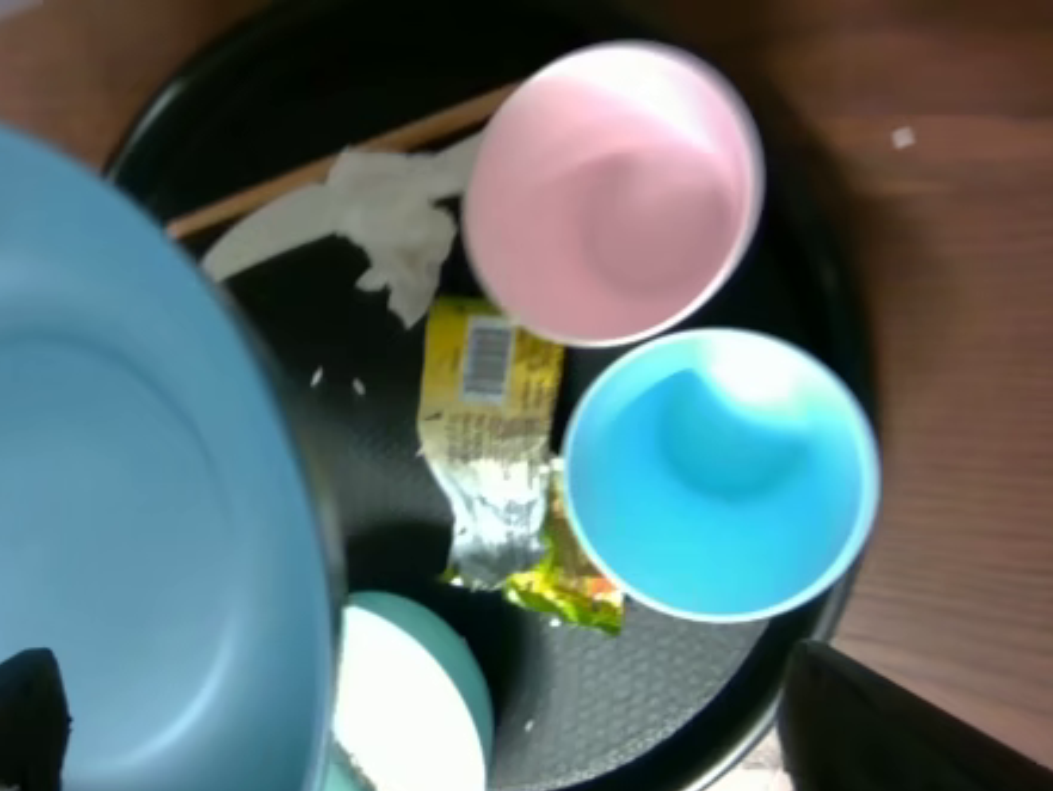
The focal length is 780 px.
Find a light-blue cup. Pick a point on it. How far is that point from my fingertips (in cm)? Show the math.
Where the fingertips would meet: at (416, 711), depth ≈ 9.5 cm
Light-blue cup: at (719, 445), depth ≈ 27.4 cm
Ahead = object depth - fingertip depth = 27.4 - 9.5 = 17.9 cm
Right of the fingertips ≈ 10.7 cm
Down from the fingertips ≈ -2.8 cm
Straight-line distance = √(ahead² + right² + down²) = √(17.9² + 10.7² + (-2.8)²) = 21.0 cm
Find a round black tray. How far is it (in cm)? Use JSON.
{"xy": [633, 713], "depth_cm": 30.2}
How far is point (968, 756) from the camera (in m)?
0.068
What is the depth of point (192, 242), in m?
0.362
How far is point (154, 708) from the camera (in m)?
0.187
